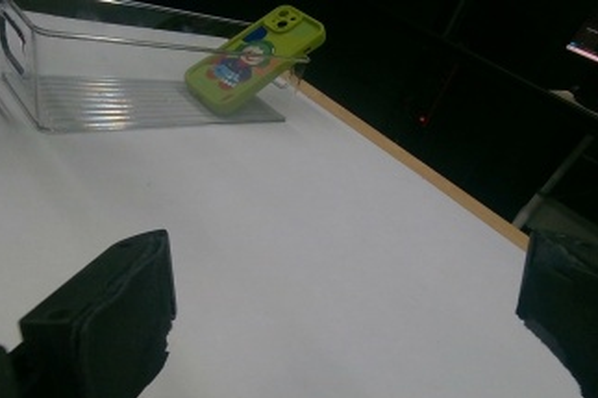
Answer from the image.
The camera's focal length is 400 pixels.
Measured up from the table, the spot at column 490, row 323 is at 0 cm.
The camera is 18 cm above the table.
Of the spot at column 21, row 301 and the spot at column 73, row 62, the spot at column 73, row 62 is higher.
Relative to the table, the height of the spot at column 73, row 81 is 3 cm.
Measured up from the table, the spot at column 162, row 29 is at 5 cm.
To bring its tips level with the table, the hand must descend 11 cm.
